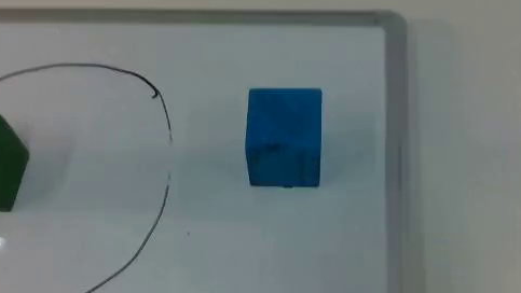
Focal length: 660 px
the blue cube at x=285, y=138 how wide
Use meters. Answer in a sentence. A gripper closing on the blue cube at x=285, y=138 needs an opening of about 0.048 m.
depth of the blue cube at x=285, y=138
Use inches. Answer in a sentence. Seen from the camera, the blue cube at x=285, y=138 lies at a depth of 16.4 in.
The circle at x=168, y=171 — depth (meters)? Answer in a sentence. Seen from the camera, the circle at x=168, y=171 lies at a depth of 0.470 m.
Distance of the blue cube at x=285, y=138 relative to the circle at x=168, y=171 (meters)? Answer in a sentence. The 3D distance between the circle at x=168, y=171 and the blue cube at x=285, y=138 comes to 0.101 m.
